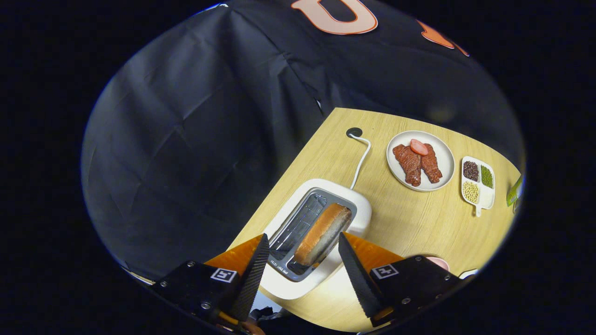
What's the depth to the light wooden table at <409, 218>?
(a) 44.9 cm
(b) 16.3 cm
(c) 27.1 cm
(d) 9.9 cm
c
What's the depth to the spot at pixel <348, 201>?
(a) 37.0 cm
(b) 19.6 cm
b
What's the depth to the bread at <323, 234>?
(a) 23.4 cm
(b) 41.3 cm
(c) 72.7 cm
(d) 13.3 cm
d
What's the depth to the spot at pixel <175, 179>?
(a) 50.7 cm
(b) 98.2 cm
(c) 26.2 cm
a
